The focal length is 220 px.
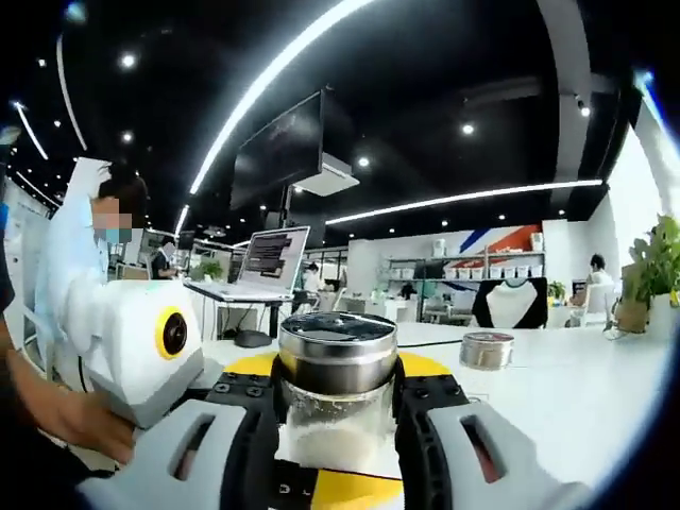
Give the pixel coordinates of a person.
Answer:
(85, 255)

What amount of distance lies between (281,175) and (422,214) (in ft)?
16.423

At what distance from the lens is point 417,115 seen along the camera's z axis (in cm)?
226.9

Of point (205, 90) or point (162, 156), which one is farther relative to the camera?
point (162, 156)

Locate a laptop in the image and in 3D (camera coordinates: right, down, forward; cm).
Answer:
(260,267), at (-29.6, 4.9, 83.0)

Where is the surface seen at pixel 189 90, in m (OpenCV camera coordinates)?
(-1.909, -2.114, 1.817)

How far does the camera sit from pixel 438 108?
206.8cm

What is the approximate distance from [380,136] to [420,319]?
3.194 meters

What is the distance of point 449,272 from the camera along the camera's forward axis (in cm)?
484.4

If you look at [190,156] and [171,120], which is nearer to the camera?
[171,120]

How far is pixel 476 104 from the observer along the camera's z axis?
70.24 inches

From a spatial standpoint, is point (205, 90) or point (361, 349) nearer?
point (361, 349)

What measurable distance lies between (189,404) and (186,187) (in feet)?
18.577

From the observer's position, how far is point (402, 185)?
4004 mm

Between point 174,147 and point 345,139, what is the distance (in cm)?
304.3

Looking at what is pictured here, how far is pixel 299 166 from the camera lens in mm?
680

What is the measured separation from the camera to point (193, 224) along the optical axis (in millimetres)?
5768

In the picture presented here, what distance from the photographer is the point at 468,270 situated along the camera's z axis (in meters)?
4.468

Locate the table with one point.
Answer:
[553, 404]

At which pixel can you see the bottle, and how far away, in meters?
[339, 367], 0.081 meters

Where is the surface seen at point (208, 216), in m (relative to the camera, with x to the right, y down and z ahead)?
(-3.732, -1.109, 5.671)
